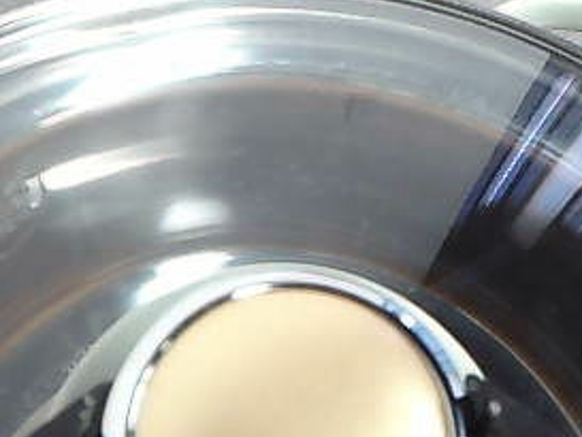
[request] How far off is the point at 160,182 from whoever took this picture?
[reply] 9.1 inches.
[request] At which pixel can you see the lid, and how far away, in inches? (Use "NOT_FOUND" if it's out of view.)
[reply] 231,197, 9.4 inches
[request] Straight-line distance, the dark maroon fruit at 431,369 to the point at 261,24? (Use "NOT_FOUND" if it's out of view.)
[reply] NOT_FOUND
